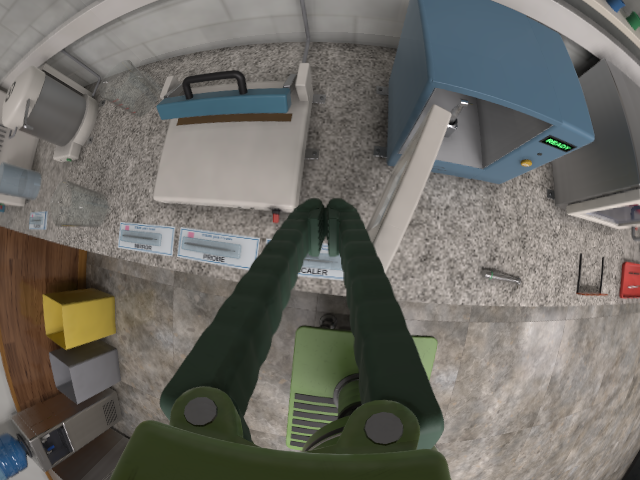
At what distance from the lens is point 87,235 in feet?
1.913

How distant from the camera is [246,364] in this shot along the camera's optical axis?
8.3 centimetres

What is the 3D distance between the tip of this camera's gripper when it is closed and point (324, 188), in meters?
0.314

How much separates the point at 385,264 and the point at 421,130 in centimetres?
14.1

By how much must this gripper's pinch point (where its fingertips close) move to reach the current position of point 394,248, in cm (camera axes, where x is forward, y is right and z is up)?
(-0.4, 6.1, -2.3)

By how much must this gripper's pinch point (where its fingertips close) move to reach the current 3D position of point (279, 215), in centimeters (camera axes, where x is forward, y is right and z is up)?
(30.6, -8.8, 3.5)

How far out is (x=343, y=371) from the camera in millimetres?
868

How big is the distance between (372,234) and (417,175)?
3.03 inches

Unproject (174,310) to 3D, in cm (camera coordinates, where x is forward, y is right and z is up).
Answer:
(146.1, -91.9, -44.5)

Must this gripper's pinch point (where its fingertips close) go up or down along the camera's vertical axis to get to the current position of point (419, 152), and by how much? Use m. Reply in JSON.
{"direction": "up", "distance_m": 0.068}

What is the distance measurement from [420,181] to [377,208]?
19.9cm

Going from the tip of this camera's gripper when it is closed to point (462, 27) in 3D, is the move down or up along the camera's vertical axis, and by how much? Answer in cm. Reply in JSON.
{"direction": "up", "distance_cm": 25.9}

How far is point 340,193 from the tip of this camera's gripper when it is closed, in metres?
0.311

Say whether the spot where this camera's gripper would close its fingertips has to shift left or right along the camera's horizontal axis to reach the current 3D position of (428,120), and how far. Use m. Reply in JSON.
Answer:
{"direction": "right", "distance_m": 0.104}

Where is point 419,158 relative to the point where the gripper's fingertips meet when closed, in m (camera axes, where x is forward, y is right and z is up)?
(-0.002, 0.089, 0.062)

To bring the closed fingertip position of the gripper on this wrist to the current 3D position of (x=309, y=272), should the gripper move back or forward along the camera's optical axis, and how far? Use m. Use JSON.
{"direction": "forward", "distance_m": 0.294}

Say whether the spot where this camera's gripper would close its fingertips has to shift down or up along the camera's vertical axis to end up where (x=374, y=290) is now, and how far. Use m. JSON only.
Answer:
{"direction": "down", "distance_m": 0.037}

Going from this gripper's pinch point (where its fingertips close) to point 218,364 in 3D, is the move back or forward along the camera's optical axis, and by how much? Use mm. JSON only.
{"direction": "back", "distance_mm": 161}

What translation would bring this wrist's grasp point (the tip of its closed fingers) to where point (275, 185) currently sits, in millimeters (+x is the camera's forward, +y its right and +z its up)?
(258, -90, 88)

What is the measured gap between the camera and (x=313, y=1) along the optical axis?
0.413 metres
